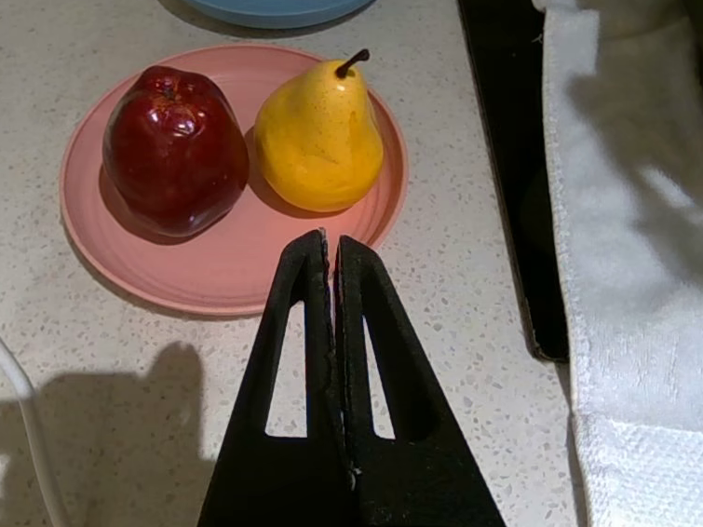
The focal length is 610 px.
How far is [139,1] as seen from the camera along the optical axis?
0.439m

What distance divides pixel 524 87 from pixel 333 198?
0.157 metres

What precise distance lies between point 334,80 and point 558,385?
0.185 m

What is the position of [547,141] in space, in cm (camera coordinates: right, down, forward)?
(10.8, -6.8, 35.9)

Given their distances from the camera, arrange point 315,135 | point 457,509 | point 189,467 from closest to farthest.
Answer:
point 457,509 → point 189,467 → point 315,135

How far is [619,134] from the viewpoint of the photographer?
1.253 ft

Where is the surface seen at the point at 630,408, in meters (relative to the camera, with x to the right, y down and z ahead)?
(0.128, 0.067, 0.299)

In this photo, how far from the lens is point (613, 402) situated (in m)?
0.299

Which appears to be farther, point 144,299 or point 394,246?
point 394,246

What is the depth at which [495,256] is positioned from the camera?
342 millimetres

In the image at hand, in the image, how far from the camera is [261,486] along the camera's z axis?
76 millimetres

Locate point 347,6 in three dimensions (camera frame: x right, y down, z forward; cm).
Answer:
(-0.4, -17.5, 42.3)

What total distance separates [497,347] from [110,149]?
0.699 ft

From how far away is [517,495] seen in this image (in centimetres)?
27.9

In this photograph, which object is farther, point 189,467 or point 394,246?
point 394,246

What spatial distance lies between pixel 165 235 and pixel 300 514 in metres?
0.258

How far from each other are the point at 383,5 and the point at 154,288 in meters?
0.278

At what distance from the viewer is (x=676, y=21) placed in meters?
0.440

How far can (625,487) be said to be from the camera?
0.281 meters

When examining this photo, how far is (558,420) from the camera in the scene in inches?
11.77

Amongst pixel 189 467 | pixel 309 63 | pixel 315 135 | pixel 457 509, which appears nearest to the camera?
pixel 457 509

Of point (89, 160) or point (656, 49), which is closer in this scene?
point (89, 160)

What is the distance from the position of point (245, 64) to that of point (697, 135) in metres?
0.277
